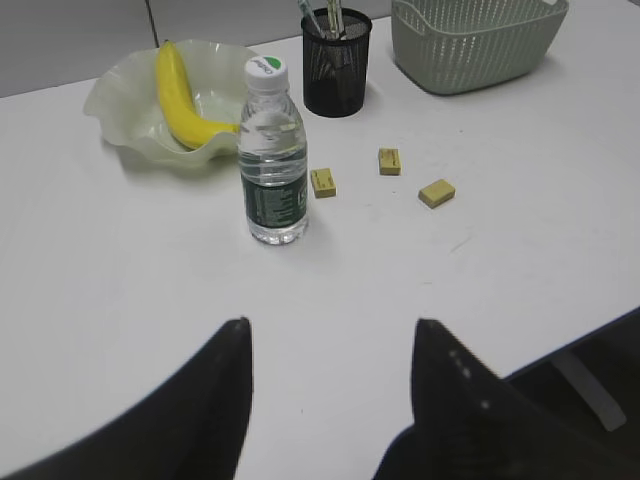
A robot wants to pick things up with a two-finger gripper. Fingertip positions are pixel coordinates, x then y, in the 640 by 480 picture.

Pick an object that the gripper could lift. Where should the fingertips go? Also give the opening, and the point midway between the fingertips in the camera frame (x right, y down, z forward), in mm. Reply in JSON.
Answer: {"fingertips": [[229, 110], [306, 106]], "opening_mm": 57, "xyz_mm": [-39, -85, 365]}

